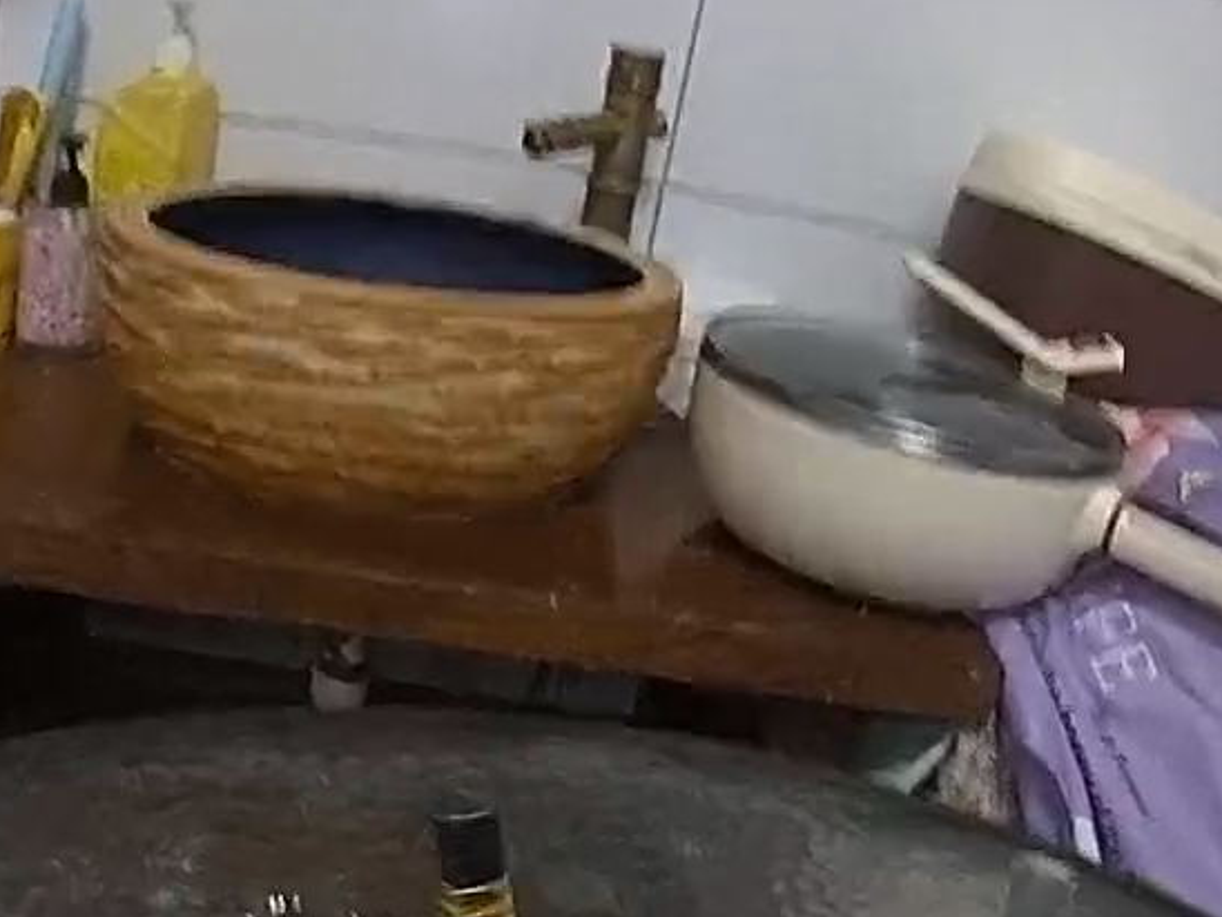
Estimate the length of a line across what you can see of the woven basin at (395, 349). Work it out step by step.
Real size: about 34.5 cm
Edge pixels: (99, 326), (656, 384)
Apparent size = sqrt((656 - 99)^2 + (384 - 326)^2) = 560 px
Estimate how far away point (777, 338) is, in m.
0.884
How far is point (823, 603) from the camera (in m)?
0.829
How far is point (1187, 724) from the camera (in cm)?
78.6
